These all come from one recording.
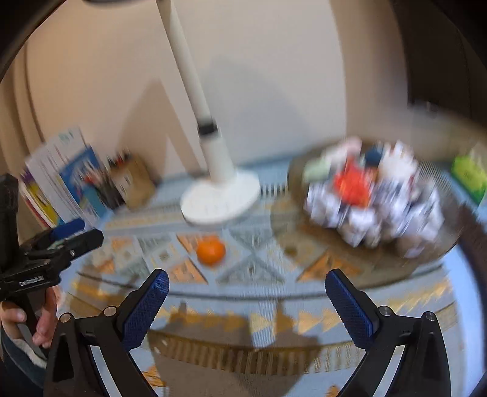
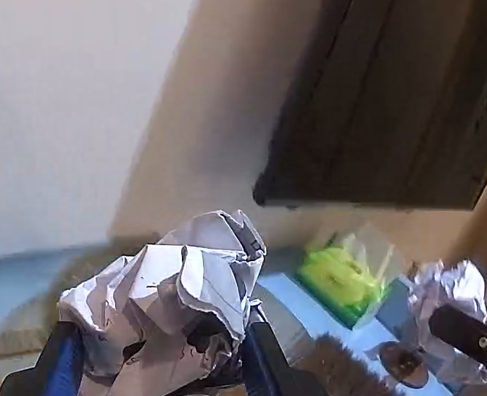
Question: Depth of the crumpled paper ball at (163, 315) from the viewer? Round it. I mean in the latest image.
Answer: I'd estimate 4 inches.

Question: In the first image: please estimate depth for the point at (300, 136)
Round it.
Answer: I'd say 13 inches.

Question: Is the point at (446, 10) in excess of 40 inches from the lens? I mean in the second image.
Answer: No

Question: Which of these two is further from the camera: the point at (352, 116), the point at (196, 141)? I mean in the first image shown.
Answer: It's the point at (196, 141).

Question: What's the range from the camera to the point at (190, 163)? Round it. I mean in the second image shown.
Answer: Its depth is about 21 inches.

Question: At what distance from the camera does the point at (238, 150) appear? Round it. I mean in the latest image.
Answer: It's about 22 inches away.

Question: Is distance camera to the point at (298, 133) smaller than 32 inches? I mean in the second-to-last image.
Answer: Yes

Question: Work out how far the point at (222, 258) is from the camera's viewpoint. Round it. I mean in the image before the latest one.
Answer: Close to 9 inches.

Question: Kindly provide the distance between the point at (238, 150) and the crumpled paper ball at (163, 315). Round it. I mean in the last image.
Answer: Around 19 inches, point to point.

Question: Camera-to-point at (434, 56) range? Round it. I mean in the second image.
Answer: It's about 22 inches away.

